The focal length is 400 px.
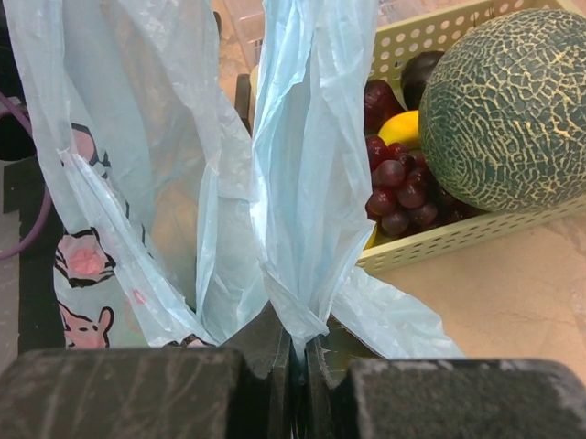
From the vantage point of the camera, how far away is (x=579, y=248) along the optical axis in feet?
1.098

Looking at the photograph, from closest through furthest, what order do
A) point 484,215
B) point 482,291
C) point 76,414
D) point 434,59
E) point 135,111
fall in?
point 76,414
point 135,111
point 484,215
point 482,291
point 434,59

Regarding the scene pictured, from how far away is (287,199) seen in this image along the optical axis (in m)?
0.092

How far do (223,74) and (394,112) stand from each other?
8.51 inches

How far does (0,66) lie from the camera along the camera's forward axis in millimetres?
370

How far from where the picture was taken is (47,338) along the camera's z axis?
0.360 meters

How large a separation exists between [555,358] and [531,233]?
0.348ft

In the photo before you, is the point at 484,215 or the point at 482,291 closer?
the point at 484,215

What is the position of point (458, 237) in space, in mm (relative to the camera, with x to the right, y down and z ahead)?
(126, 14, 300)

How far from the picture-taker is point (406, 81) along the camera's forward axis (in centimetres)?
38.5

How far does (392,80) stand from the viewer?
1.367ft

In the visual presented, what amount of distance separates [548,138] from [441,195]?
0.104 m

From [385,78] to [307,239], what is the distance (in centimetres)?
36.5

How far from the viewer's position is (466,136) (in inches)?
8.44

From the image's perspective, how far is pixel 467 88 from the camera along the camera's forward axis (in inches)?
8.27

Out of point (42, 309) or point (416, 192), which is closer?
point (416, 192)

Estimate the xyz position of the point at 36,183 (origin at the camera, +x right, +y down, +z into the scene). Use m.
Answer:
(-0.282, -0.040, 0.441)

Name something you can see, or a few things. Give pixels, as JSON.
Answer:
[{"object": "basket", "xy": [476, 233]}, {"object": "film", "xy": [311, 183]}]
